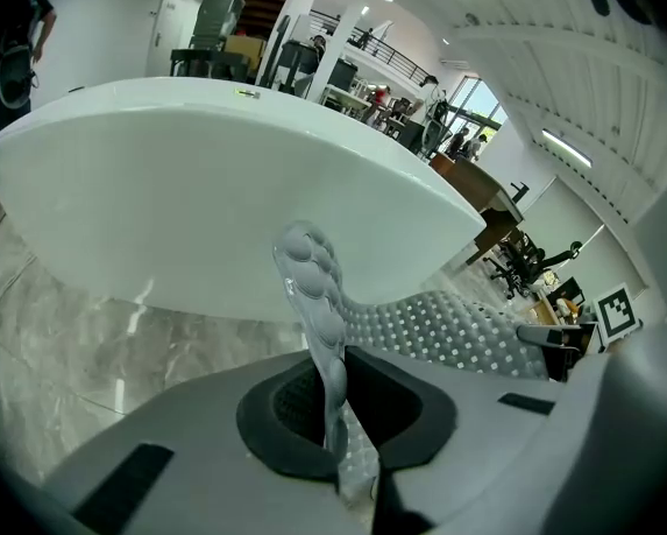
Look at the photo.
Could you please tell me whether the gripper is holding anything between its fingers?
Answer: No, it looks empty.
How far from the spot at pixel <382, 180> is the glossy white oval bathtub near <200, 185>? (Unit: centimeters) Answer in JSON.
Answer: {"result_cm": 23.9}
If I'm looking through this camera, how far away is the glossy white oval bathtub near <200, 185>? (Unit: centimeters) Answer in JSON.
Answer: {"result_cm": 18.3}
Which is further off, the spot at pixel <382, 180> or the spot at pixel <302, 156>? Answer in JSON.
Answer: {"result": "spot at pixel <382, 180>"}
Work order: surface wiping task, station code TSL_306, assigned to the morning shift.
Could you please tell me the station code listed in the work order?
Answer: TSL_306
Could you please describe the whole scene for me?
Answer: A large, glossy white object with a curved rim, resembling a bathtub, stands in front of a gripper with textured grey fingers. Behind it is a bright, busy indoor space with desks, chairs, people and an upper level with a railing. The floor is shiny grey with a marbled look.
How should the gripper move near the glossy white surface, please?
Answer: Slowly and gently, to avoid scratching it.
